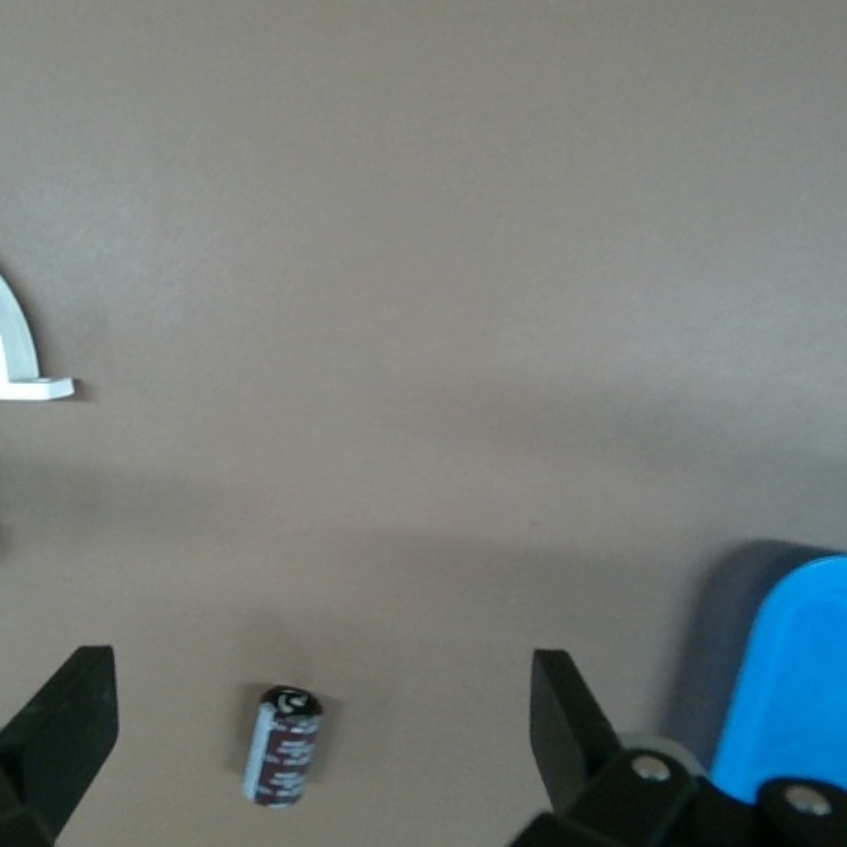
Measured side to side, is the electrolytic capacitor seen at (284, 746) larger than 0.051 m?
Nope.

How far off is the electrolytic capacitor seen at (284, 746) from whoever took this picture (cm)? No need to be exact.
Estimated at 32 cm.

